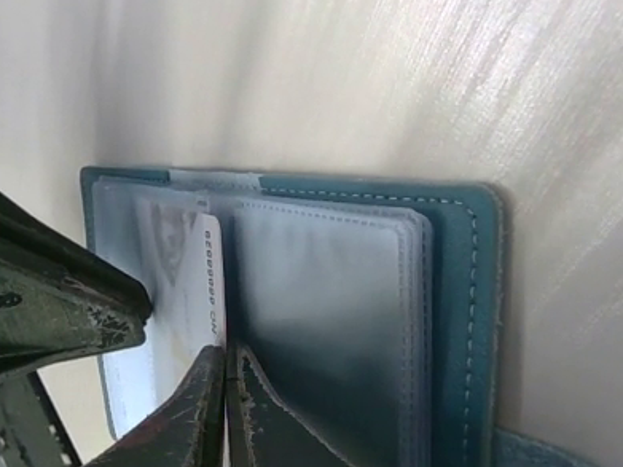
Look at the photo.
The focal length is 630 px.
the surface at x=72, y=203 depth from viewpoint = 23.7 centimeters
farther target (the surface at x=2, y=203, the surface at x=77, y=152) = The surface at x=77, y=152
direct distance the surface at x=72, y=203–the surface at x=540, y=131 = 19.0 centimeters
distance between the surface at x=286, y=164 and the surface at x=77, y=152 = 12.0 centimeters
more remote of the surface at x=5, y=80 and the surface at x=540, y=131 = The surface at x=5, y=80
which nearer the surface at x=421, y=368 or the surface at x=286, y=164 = The surface at x=421, y=368
